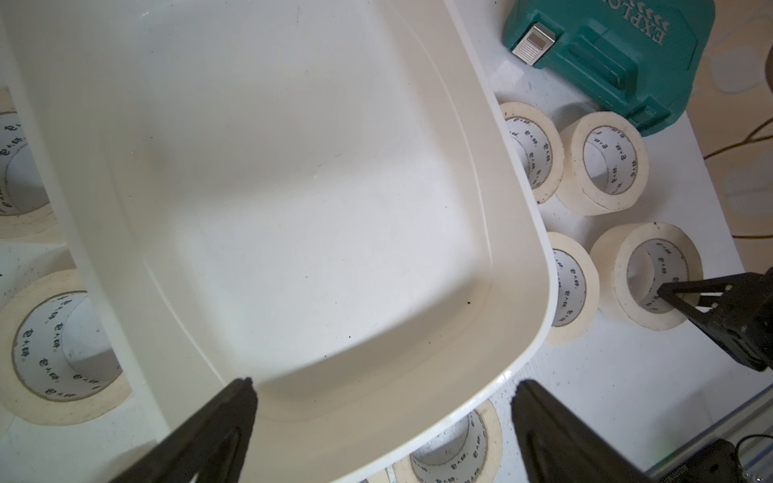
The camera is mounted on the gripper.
**What is the lateral distance, with direction, from the gripper tips to the roll at 656,244? [centimeters] Use signs: + is right.**
33.2

**the depth at the roll at 656,244? [centimeters]**
32.9

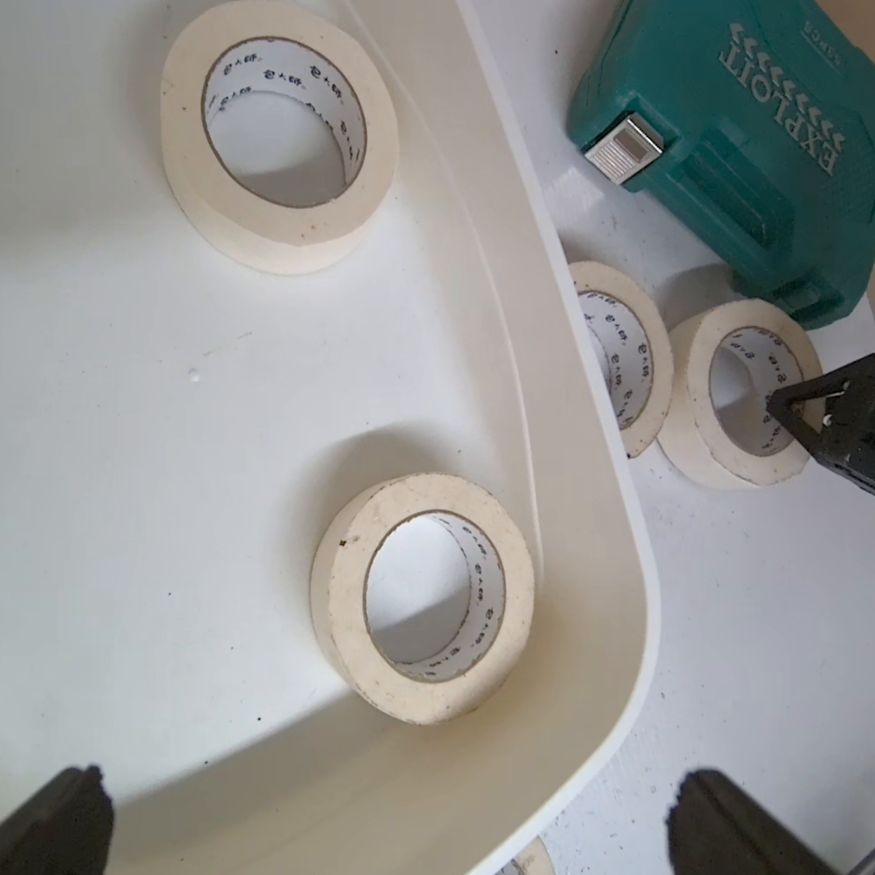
**What is the lateral distance, with direction, from the gripper tips to the cream art tape roll at 257,45? [centimeters] Positive means right.**
-6.6

**the depth at the cream art tape roll at 257,45? [centimeters]**
28.8

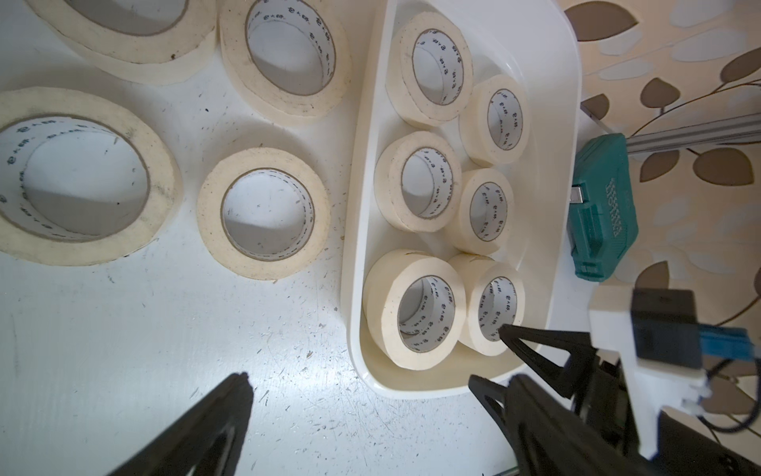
**What is the lateral distance, with direction, from the gripper tips to the top roll at 426,106? [centimeters] Positive means right.**
5.7

**the depth at the top roll at 426,106? [centimeters]**
31.5

